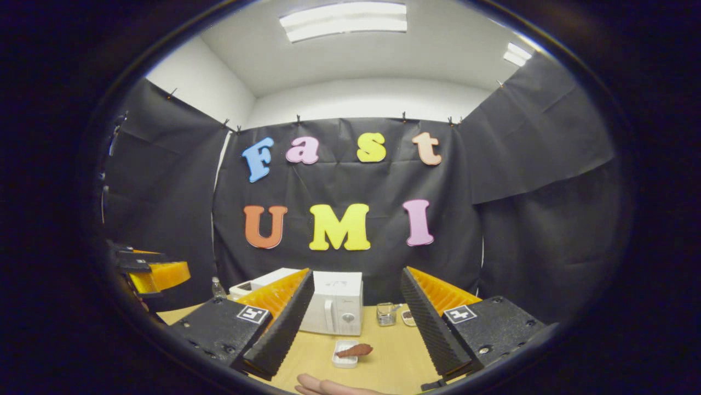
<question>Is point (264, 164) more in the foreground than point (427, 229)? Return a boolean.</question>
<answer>false</answer>
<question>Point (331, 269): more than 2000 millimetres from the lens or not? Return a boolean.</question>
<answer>false</answer>
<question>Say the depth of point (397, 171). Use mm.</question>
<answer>1077 millimetres</answer>
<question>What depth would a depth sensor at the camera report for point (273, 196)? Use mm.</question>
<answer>1060 millimetres</answer>
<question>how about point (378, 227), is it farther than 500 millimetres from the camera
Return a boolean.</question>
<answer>true</answer>
